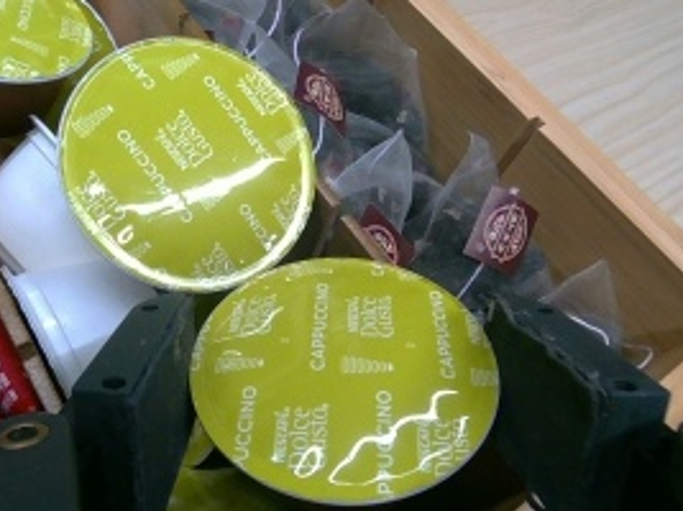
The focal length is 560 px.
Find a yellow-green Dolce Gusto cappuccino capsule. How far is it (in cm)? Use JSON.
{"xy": [346, 374], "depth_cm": 8.1}
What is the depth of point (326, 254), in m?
0.13
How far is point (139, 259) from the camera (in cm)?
11.1
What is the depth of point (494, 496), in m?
0.10
